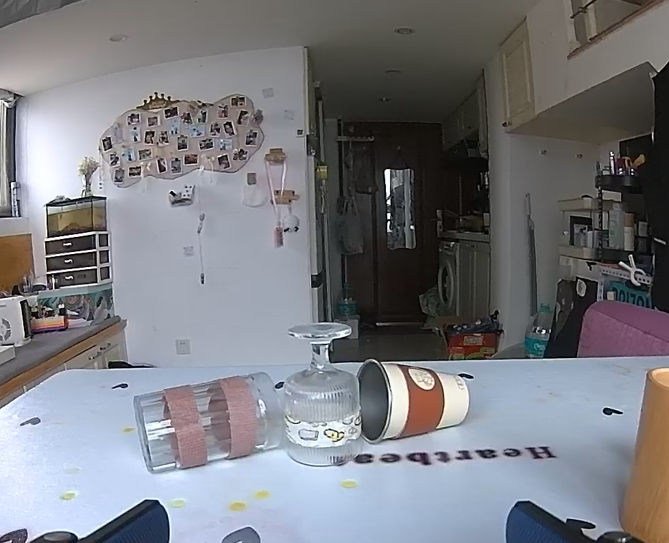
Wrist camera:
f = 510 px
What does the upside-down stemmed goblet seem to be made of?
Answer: Clear glass or clear plastic
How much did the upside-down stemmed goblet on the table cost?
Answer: I can't tell the goblet's price from a photo.
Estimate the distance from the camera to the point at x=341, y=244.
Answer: 4.31m
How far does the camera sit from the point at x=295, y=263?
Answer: 2.66m
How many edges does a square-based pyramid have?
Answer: Eight edges
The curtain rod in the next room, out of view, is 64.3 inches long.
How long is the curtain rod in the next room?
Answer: The curtain rod is 64.3 inches long.
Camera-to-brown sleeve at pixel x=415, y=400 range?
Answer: 0.47m
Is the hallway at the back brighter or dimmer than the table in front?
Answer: Dimmer than the table
